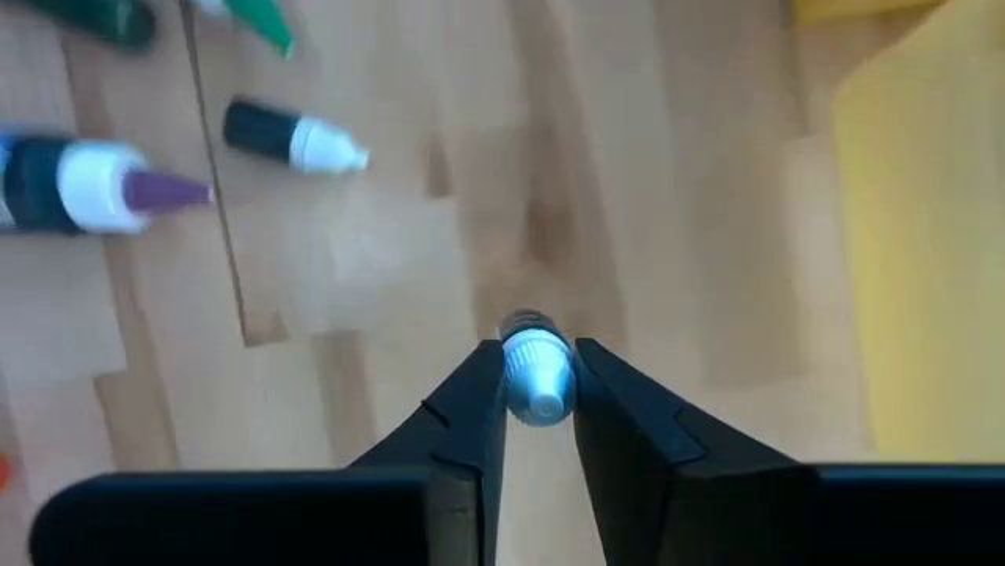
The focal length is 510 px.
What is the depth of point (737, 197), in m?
0.202
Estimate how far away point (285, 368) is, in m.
0.192
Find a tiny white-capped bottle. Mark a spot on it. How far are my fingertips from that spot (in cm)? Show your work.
Where the fingertips would meet: pixel (548, 366), depth: about 10.9 cm
Tiny white-capped bottle: pixel (277, 134), depth: about 17.2 cm
Forward = object depth - fingertip depth = 17.2 - 10.9 = 6.3 cm
Right of the fingertips: about -8.6 cm
Down from the fingertips: about -6.8 cm
Straight-line distance = sqrt(forward^2 + right^2 + down^2) = sqrt(6.3^2 + (-8.6)^2 + (-6.8)^2) = 12.6 cm
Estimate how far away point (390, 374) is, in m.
0.196
